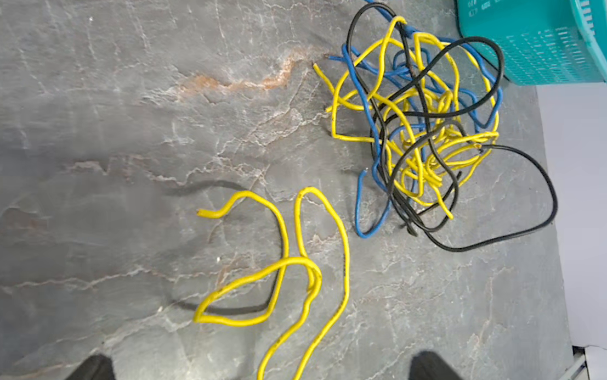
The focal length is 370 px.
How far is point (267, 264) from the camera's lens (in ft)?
0.65

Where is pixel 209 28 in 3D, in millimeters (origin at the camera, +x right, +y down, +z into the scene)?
(-49, -78, 182)

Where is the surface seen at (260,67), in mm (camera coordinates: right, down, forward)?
(-25, -65, 206)

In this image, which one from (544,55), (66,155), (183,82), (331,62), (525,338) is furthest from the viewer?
(525,338)

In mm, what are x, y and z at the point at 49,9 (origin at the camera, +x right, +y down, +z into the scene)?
(-97, -65, 127)

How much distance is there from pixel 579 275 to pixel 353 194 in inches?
23.58

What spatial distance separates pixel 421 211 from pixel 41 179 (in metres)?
0.28

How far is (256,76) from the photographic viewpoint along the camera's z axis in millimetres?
204

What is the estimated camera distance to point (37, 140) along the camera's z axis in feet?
0.40

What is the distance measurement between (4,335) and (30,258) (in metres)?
0.02

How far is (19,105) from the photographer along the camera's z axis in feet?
0.39

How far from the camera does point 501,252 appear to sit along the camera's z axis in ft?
1.48

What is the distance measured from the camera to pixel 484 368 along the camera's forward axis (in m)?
0.38

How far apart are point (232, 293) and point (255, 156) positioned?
66mm

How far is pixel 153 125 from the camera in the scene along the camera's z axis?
0.510 feet

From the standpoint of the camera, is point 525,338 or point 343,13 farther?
point 525,338

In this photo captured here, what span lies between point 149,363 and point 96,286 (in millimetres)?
37

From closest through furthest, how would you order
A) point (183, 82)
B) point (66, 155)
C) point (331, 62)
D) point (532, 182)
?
point (66, 155) < point (183, 82) < point (331, 62) < point (532, 182)

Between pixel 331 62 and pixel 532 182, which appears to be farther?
pixel 532 182

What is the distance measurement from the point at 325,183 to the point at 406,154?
5.7 cm

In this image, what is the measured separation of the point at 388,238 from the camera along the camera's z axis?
11.22 inches

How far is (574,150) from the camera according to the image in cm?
68.7

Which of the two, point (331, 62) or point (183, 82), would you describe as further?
point (331, 62)
